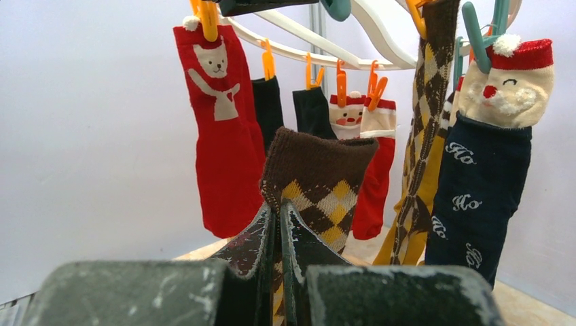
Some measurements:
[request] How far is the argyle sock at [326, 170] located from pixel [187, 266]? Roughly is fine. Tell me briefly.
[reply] 12 cm
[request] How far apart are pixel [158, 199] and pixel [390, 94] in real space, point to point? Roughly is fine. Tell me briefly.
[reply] Around 59 cm, point to point.
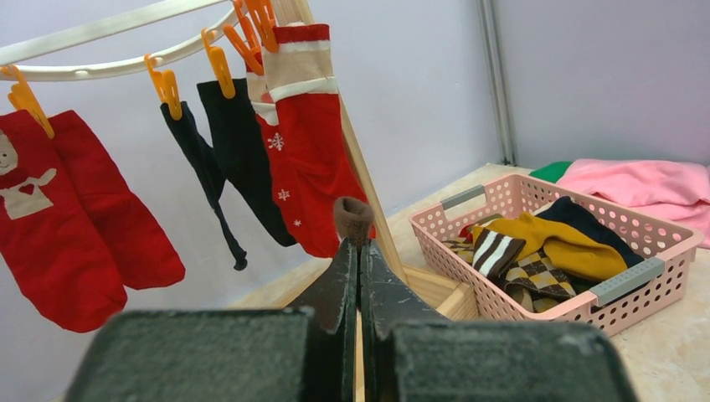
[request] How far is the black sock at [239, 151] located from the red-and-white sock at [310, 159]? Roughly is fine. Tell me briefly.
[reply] 10 cm
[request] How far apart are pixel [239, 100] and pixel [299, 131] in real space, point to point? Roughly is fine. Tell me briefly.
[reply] Around 9 cm, point to point.
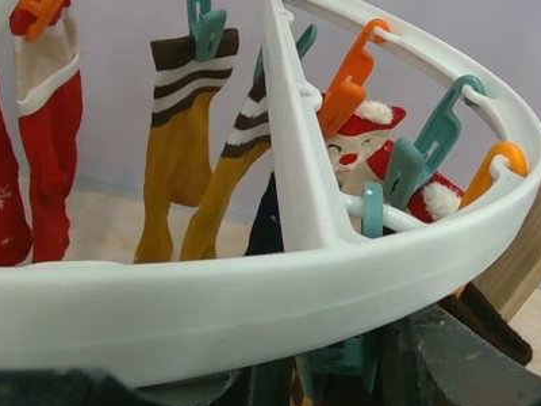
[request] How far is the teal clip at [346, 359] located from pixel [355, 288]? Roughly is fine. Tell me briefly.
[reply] 3 cm
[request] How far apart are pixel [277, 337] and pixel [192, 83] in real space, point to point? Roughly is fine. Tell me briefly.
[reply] Around 31 cm, point to point.
